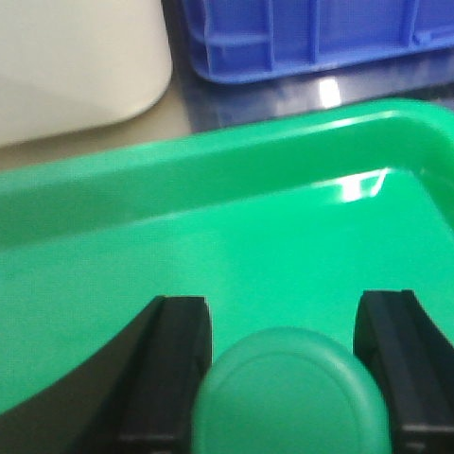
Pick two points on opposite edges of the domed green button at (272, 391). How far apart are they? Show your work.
Actual size: about 3.1 cm
Edge pixels: (200, 391), (379, 391)
Apparent size = 379 - 200 = 179 px
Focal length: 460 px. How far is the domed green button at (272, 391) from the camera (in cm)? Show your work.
Distance from the camera = focal length * actual size / apparent size = 460 * 3.1 / 179 = 8.0 cm
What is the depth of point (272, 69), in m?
0.293
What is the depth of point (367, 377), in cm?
8.2
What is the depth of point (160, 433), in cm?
7.4
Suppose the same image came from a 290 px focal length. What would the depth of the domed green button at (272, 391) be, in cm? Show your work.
Distance from the camera = focal length * actual size / apparent size = 290 * 3.1 / 179 = 5.0 cm
